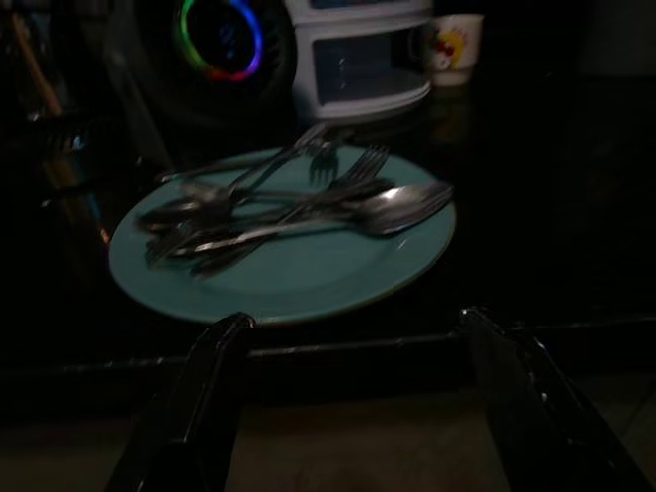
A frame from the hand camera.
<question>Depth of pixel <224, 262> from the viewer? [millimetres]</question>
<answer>About 256 mm from the camera.</answer>
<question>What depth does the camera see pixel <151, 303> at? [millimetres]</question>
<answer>Approximately 213 mm.</answer>
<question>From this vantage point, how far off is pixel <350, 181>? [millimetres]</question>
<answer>Its depth is about 321 mm.</answer>
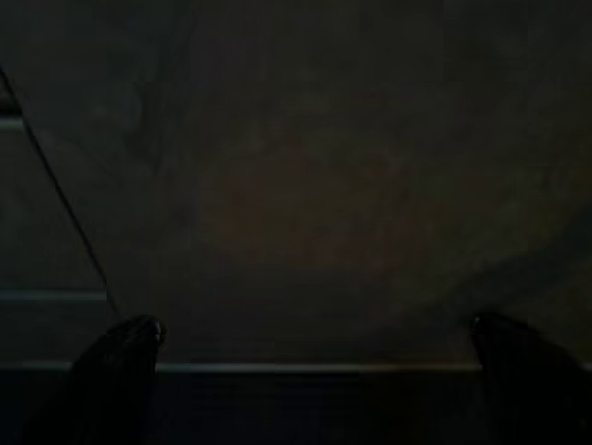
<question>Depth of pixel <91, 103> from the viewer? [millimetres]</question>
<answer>About 278 mm from the camera.</answer>
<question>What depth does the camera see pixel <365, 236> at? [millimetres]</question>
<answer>Approximately 382 mm.</answer>
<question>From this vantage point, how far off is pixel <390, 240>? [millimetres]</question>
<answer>Its depth is about 385 mm.</answer>
